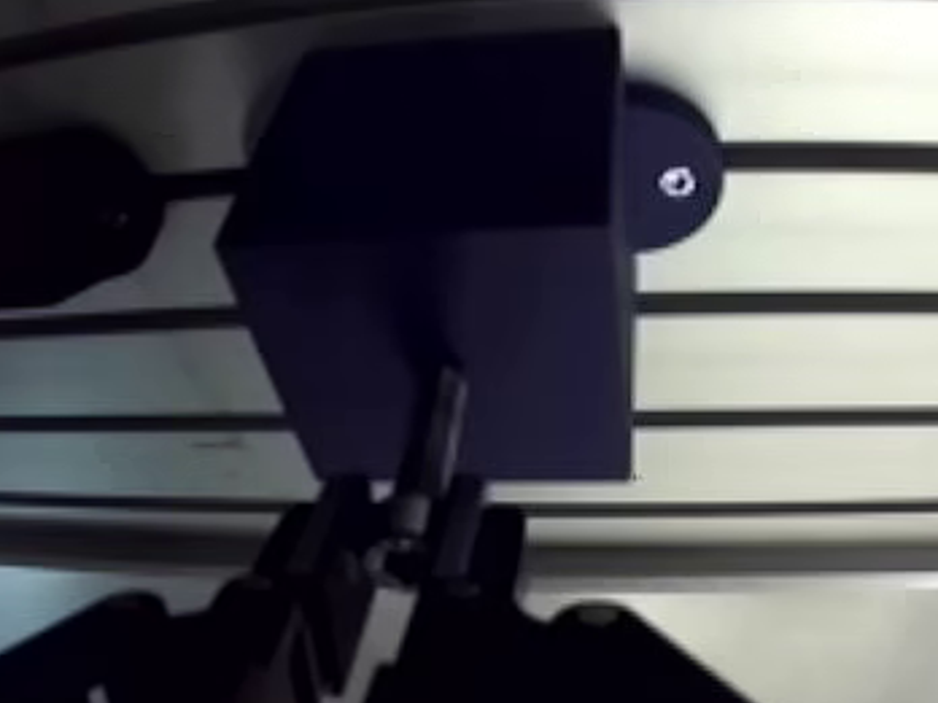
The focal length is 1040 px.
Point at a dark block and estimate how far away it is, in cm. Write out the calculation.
Pixel: (424, 249)
Opposite edges: (219, 254), (629, 254)
Apparent size = 629 − 219 = 410 px
Real size ≈ 7.6 cm
Distance = focal length × real size ÷ apparent size = 1040 × 7.6 ÷ 410 = 19.3 cm
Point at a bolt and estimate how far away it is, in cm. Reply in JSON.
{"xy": [675, 179], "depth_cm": 23.8}
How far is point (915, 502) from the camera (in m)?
0.36
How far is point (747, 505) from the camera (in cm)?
36.5
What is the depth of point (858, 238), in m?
0.26
